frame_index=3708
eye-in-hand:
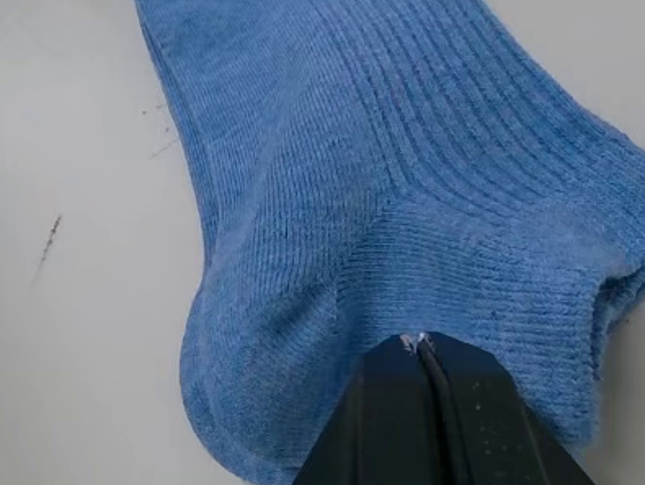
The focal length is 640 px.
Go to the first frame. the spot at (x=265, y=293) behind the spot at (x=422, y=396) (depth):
1.6 inches.
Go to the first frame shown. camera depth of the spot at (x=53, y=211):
7.3 inches.
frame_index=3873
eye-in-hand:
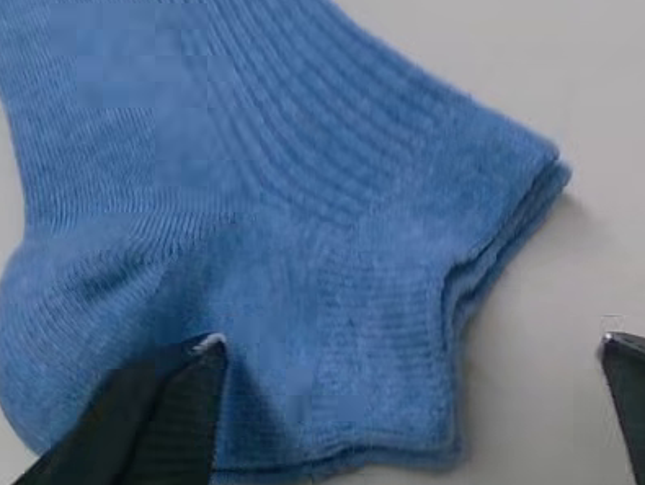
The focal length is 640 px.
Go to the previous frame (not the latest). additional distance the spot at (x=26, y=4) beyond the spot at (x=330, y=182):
4.7 inches.
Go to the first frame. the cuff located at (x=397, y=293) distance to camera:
4.5 inches.
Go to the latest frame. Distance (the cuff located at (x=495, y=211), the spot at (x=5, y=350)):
3.3 inches.
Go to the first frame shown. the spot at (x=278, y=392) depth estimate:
4.2 inches.
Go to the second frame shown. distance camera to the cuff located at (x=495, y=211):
4.3 inches.
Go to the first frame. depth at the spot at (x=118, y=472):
5.5 inches.
